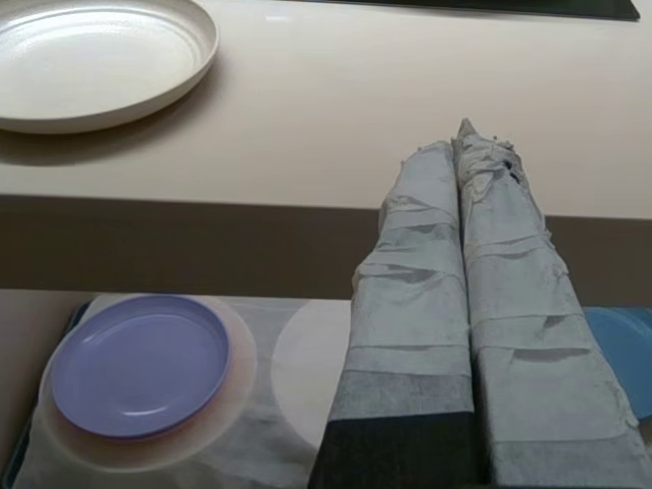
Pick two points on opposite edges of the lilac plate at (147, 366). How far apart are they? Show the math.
Actual span ≈ 19.2 cm
Edges: (53, 366), (227, 366)
Span in pixels = 227 − 53 = 174 px
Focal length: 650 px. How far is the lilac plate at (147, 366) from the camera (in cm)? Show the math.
Depth = focal length × actual span / span in pixels = 650 × 19.2 / 174 = 71.7 cm
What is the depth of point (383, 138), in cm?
44.3
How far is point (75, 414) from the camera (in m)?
0.690
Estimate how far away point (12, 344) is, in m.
0.702
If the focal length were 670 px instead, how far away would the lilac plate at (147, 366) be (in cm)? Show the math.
Depth = focal length × actual span / span in pixels = 670 × 19.2 / 174 = 73.9 cm
